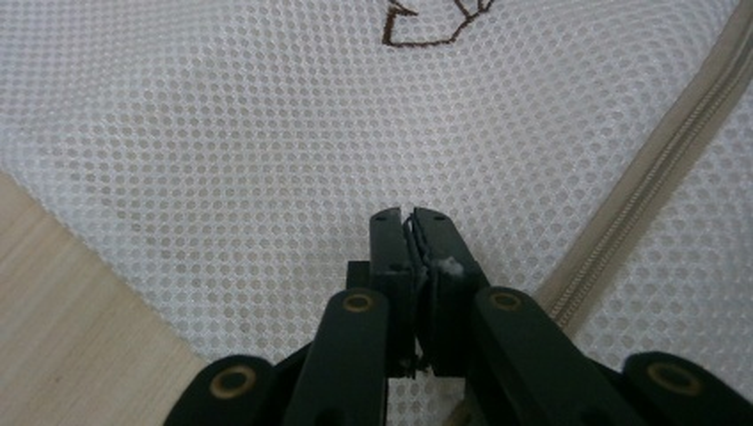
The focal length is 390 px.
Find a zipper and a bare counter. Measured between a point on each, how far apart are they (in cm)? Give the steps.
Zipper: at (657, 160), depth ≈ 12.6 cm
Bare counter: at (70, 300), depth ≈ 14.3 cm
Gap in the image plane ≈ 21.4 cm
Depth gap = 14.3 - 12.6 = 1.7 cm
Total distance = √(gap in the image plane² + depth gap²) = √(21.4² + 1.7²) = 21.5 cm
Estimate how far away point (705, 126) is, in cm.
12.7
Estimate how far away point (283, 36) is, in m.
0.159
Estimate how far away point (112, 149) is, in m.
0.148
